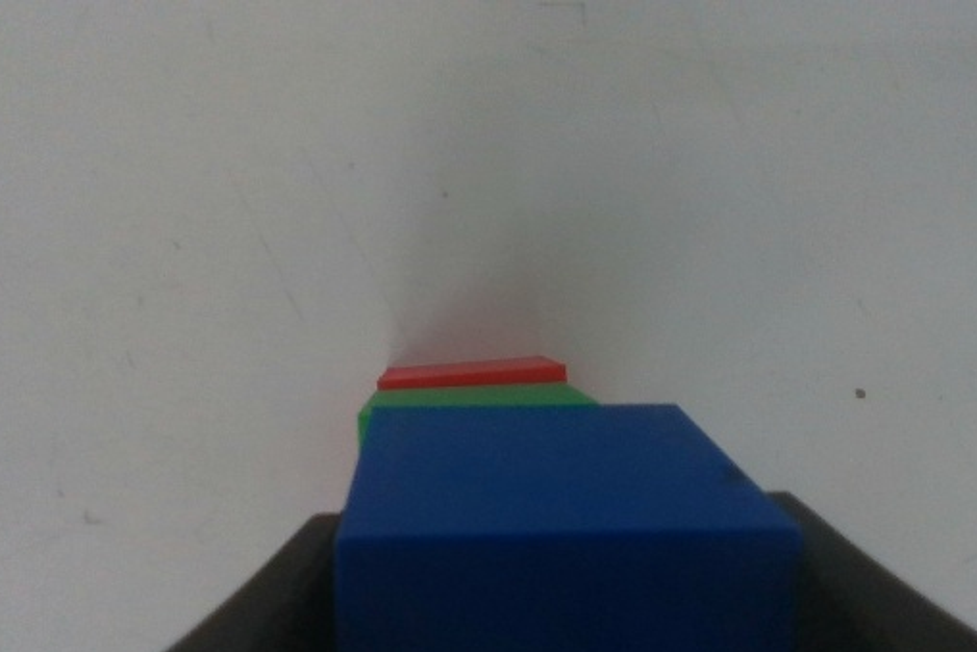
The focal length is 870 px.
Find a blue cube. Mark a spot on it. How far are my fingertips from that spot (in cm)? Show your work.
Where the fingertips would meet: pixel (563, 559), depth ≈ 11.9 cm
Blue cube: pixel (568, 551), depth ≈ 10.6 cm
Forward = object depth - fingertip depth = 10.6 - 11.9 = -1.3 cm
Right of the fingertips ≈ 0.0 cm
Down from the fingertips ≈ -0.4 cm
Straight-line distance = sqrt(forward^2 + right^2 + down^2) = sqrt((-1.3)^2 + 0.0^2 + (-0.4)^2) = 1.4 cm
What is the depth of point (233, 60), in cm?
26.8
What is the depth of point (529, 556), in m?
0.10
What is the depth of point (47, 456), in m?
0.27
